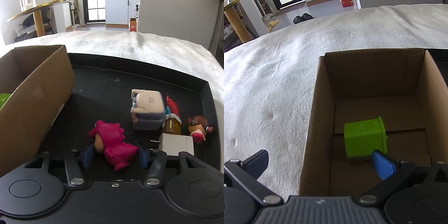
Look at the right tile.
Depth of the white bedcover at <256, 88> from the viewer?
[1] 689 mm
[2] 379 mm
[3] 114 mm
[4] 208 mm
2
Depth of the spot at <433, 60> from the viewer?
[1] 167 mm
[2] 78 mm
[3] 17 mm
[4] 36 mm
1
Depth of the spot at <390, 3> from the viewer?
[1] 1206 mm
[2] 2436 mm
1
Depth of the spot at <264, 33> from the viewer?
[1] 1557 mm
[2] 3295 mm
1
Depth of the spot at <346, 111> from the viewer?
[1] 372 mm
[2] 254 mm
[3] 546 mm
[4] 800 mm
2
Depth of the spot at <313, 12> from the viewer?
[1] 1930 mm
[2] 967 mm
1
